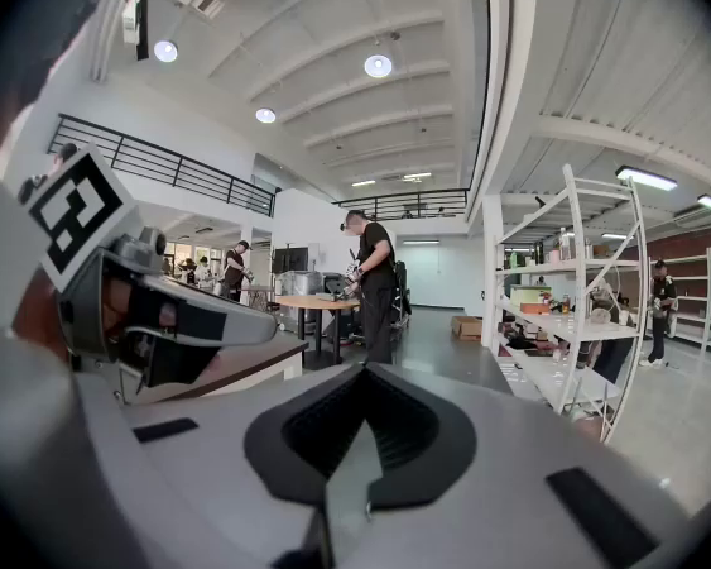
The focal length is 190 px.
1. Report the depth value at the surface at <302, 293>. In m, please.
2.94 m
2. Along the viewing direction, how far away is the surface at <419, 149>? In m, please.
5.25 m
3. Distance of the surface at <370, 282> from the lens? In m, please.
1.68 m
4. Tell me the distance between the camera and the surface at <462, 311>. In m, please.
4.92 m
5. Find the distance between the surface at <214, 195> and the camera. In m, please.
4.12 m
6. Can you tell how far the surface at <517, 328> is from the camera? In m, please.
1.98 m
7. The surface at <320, 218>: more than 2 m from the lens or not?
Yes
